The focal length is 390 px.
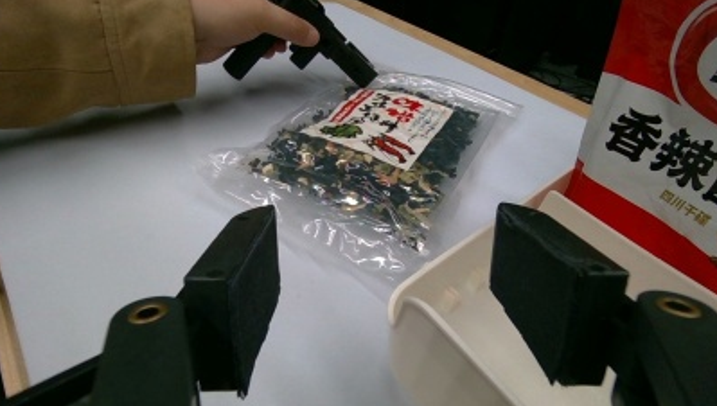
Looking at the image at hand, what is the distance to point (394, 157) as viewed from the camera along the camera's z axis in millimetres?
313

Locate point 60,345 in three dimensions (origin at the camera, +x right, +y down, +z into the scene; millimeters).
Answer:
(-169, 81, 217)

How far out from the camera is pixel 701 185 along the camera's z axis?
198mm

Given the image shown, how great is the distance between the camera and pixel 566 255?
7.4cm

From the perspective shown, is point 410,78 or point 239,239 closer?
point 239,239

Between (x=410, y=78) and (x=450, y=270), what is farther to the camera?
(x=410, y=78)

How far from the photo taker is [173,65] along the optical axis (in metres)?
0.327

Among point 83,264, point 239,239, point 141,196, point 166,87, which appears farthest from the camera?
point 166,87

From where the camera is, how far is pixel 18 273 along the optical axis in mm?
248

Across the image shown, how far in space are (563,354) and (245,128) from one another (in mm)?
347

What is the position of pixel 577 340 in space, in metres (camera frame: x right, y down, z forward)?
(0.041, 0.025, 0.072)

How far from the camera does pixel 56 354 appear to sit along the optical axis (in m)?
0.213

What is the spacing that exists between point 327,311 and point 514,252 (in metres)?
0.170

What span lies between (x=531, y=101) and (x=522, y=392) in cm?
33.4

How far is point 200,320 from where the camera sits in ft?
0.226

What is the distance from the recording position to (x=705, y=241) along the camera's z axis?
197 mm

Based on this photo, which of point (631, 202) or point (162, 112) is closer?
point (631, 202)

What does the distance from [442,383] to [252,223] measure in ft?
0.370

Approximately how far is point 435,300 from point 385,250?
0.052 meters

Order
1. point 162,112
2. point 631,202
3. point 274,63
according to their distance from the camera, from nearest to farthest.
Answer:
point 631,202, point 162,112, point 274,63

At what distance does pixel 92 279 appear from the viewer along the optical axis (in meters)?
0.248

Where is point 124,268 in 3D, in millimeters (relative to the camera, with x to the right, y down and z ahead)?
(-154, 43, 255)

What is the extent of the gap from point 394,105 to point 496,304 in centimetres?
21.2
